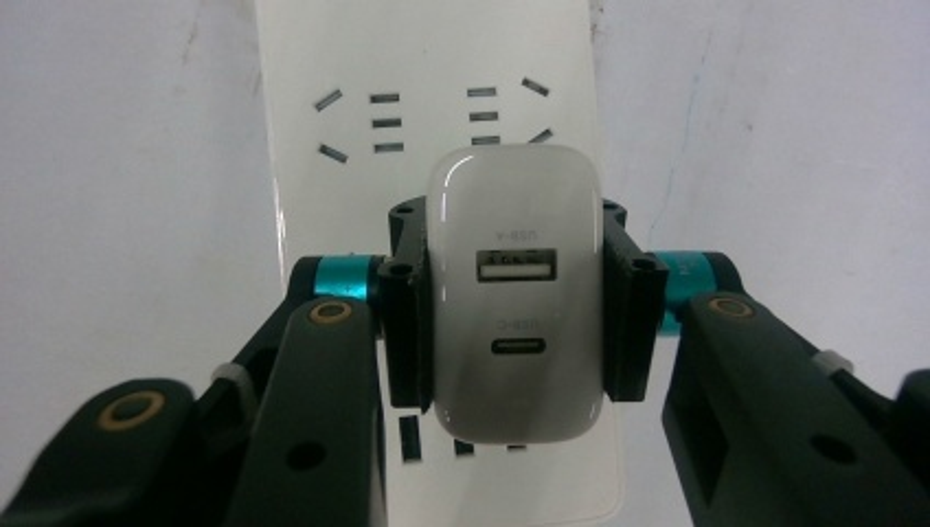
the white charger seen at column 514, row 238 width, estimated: 31 mm
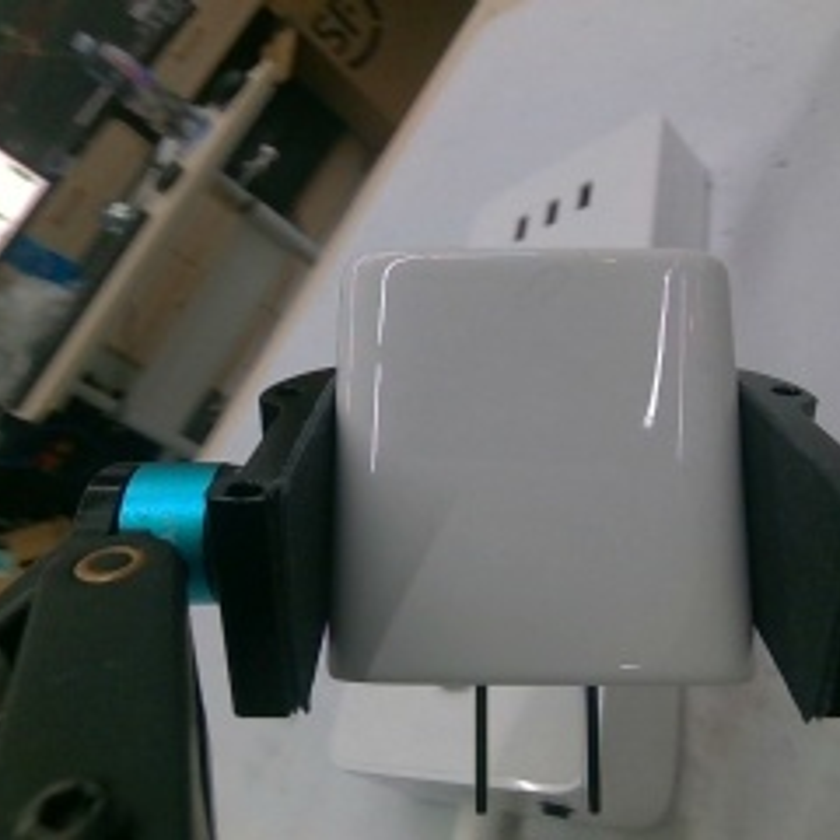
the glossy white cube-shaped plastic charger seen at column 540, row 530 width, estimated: 40 mm
